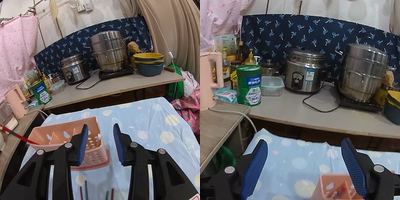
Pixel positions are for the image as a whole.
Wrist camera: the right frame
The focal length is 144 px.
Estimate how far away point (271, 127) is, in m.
0.67
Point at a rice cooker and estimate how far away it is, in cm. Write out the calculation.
Pixel: (304, 74)
Opposite edges: (301, 93), (306, 50)
Span in pixels = sqrt((306 - 301)**2 + (93 - 50)**2) = 43 px
Real span ~ 26.5 cm
Depth = focal length * real span / span in pixels = 144 * 26.5 / 43 = 88.7 cm
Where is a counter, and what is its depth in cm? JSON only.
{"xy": [326, 119], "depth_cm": 67.3}
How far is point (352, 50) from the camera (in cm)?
73.0
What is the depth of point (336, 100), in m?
0.90
